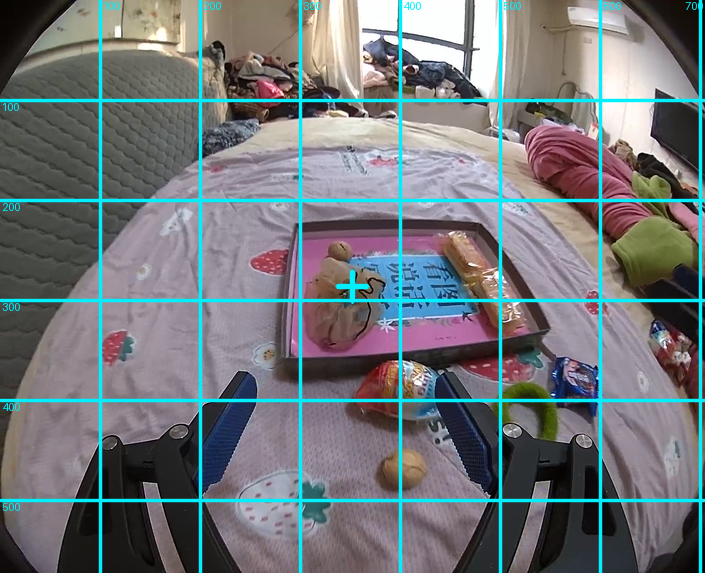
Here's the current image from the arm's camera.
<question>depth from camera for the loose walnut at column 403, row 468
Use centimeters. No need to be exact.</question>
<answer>17 centimeters</answer>
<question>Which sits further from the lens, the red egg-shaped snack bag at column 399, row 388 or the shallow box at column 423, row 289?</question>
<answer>the shallow box</answer>
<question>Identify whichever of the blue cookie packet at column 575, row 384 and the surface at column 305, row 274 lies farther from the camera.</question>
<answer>the surface at column 305, row 274</answer>
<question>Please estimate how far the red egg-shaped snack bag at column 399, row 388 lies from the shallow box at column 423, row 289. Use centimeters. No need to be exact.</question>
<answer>16 centimeters</answer>
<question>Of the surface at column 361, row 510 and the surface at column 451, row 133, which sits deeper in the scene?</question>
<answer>the surface at column 451, row 133</answer>
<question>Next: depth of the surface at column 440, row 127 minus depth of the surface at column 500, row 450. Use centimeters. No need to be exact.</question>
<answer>116 centimeters</answer>
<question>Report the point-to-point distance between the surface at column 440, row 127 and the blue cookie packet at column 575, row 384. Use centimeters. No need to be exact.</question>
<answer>149 centimeters</answer>
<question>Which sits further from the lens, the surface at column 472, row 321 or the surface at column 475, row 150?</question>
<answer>the surface at column 475, row 150</answer>
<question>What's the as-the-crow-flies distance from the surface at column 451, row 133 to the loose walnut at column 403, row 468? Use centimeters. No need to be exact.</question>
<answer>146 centimeters</answer>
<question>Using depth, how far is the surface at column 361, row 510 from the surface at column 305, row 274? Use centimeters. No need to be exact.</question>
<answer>27 centimeters</answer>
